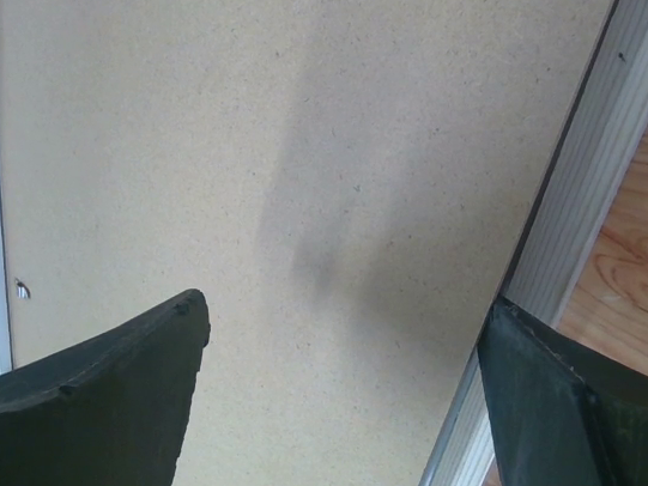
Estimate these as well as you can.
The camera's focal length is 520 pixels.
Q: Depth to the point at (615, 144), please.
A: 11.6 cm
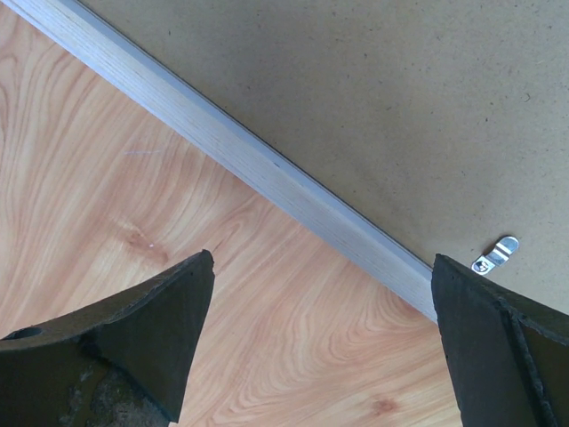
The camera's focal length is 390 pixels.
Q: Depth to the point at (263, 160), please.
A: 15.4 cm
